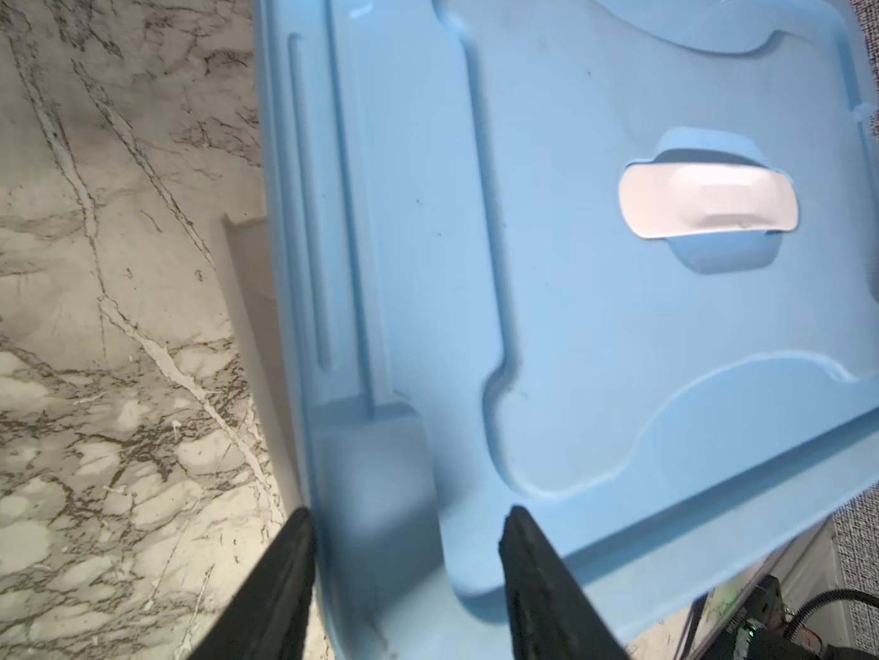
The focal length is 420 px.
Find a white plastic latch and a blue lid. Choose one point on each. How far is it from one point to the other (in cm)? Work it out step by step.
White plastic latch: at (677, 199), depth ≈ 14.7 cm
Blue lid: at (669, 390), depth ≈ 13.6 cm
Gap across the image ≈ 6.1 cm
Depth gap = 14.7 - 13.6 = 1.1 cm
Total distance = √(gap across the image² + depth gap²) = √(6.1² + 1.1²) = 6.2 cm
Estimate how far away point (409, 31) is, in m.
0.11
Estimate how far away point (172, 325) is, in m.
0.24
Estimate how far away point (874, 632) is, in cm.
58.8
